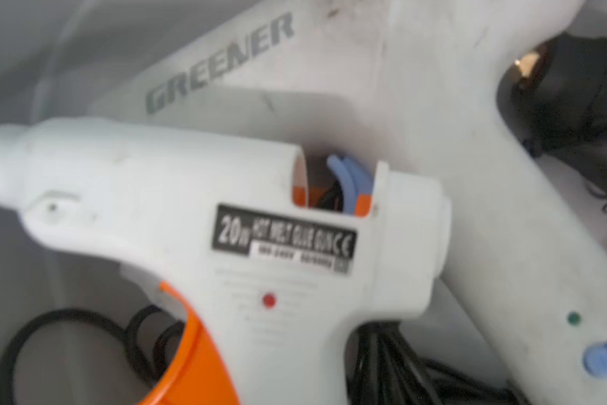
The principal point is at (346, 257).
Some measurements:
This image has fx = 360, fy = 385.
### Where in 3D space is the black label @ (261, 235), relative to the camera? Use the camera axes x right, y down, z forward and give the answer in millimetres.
[-16, -3, 70]

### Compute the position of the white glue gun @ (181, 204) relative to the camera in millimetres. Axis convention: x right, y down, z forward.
[-32, -9, 72]

